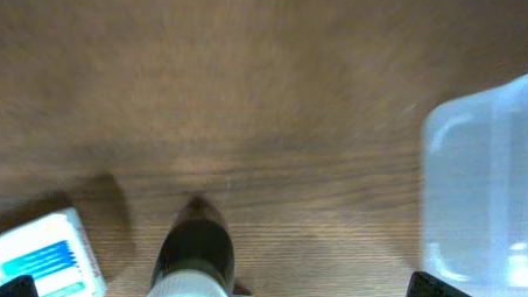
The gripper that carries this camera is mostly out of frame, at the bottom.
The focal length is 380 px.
**Question:** Is the container at (511, 136) to the gripper's left or to its right? Reply in plain English.
**Answer:** Compared with the jaws, the container at (511, 136) is off to the right.

**Question:** What's the remaining forward stroke to the container at (511, 136)? No need to be exact. Reply in plain English.
**Answer:** Ignoring sideways offset, the container at (511, 136) is ahead of the fingertips along the gripper's axis by 6 inches.

